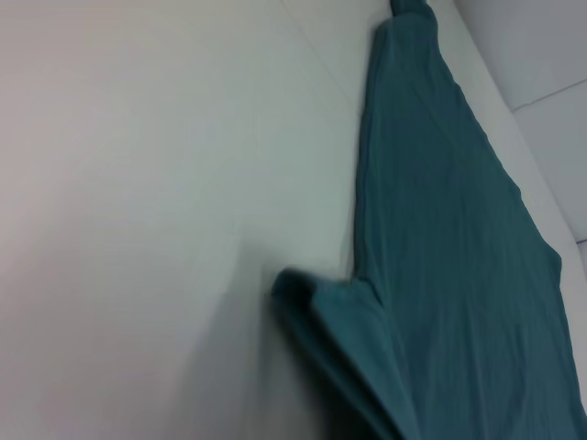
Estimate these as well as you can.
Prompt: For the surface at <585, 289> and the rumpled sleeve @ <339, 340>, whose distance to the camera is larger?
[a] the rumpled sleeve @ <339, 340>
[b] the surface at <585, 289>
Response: [b] the surface at <585, 289>

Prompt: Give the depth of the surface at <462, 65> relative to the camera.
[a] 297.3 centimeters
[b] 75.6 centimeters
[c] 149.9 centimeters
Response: [b] 75.6 centimeters

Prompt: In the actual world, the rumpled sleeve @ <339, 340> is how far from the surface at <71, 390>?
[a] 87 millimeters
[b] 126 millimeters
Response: [b] 126 millimeters

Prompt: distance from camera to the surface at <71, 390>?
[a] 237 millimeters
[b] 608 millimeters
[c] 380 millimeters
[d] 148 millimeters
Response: [d] 148 millimeters

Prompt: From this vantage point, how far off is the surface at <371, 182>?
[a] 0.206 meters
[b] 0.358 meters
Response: [b] 0.358 meters

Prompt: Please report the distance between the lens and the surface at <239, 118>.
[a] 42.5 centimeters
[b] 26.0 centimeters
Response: [b] 26.0 centimeters

